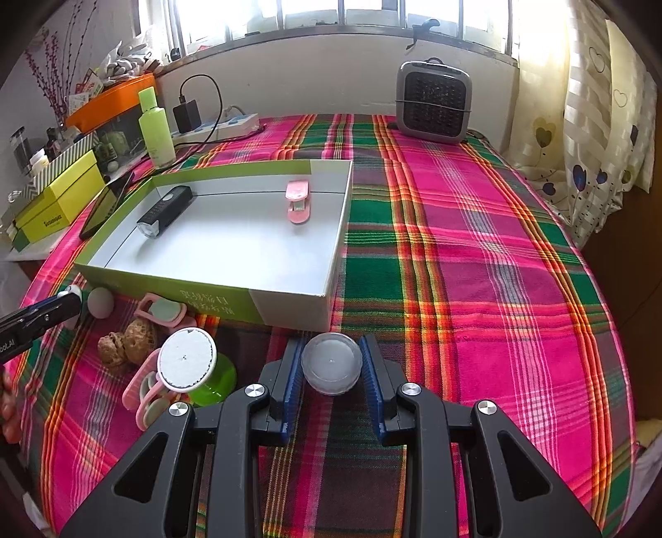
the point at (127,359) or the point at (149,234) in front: point at (127,359)
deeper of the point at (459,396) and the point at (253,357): point at (253,357)
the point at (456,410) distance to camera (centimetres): 6.6
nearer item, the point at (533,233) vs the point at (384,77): point at (533,233)
